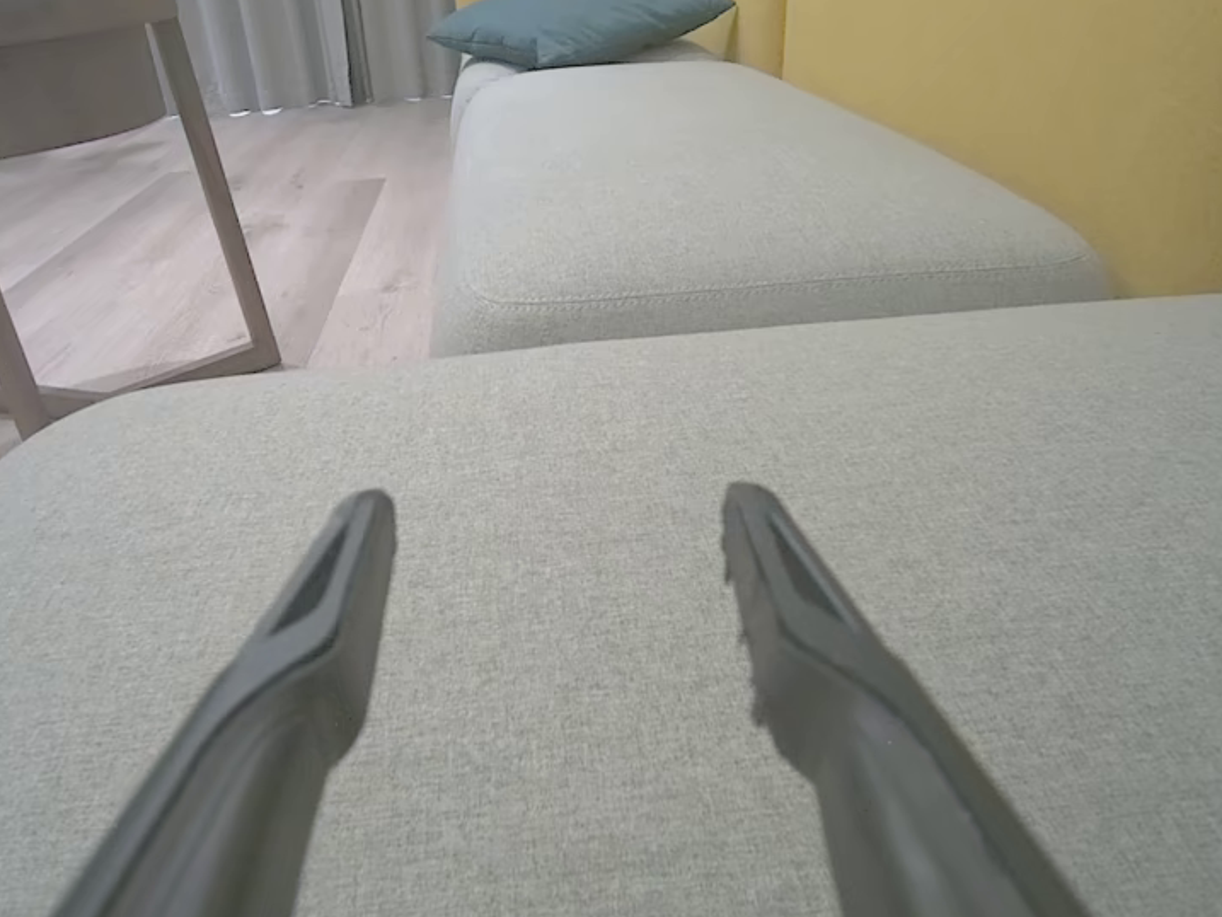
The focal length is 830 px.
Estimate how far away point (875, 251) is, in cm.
66.0
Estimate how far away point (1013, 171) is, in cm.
84.6
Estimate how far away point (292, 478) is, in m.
0.369
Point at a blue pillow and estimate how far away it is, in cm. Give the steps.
Pixel: (588, 17)
Edge pixels: (431, 31), (732, 6)
Apparent span = √((732 − 431)² + (31 − 6)²) = 302 px
Actual span ≈ 63.9 cm
Distance from the camera = focal length × actual span / apparent span = 830 × 63.9 / 302 = 175.6 cm
